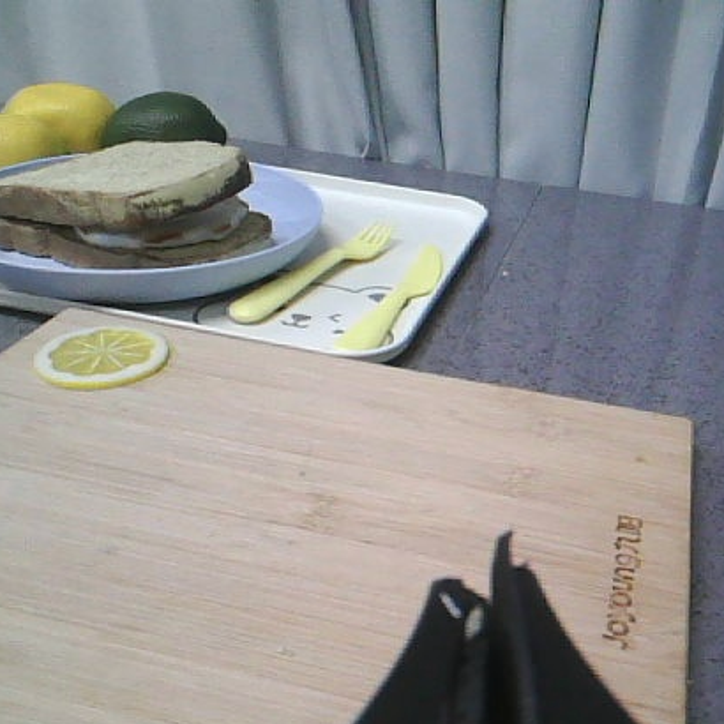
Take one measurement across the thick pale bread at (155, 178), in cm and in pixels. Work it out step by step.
True size ≈ 13.4 cm
Opposite edges: (15, 218), (244, 154)
Size in pixels = √((244 − 15)² + (218 − 154)²) = 238 px
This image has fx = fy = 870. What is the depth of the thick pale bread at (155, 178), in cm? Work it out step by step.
Distance from the camera = focal length × true size ÷ size in pixels = 870 × 13.4 ÷ 238 = 49.0 cm
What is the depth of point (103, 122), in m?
0.66
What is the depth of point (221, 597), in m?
0.30
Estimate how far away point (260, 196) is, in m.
0.64
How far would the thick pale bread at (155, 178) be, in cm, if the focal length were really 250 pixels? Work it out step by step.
Distance from the camera = focal length × true size ÷ size in pixels = 250 × 13.4 ÷ 238 = 14.1 cm
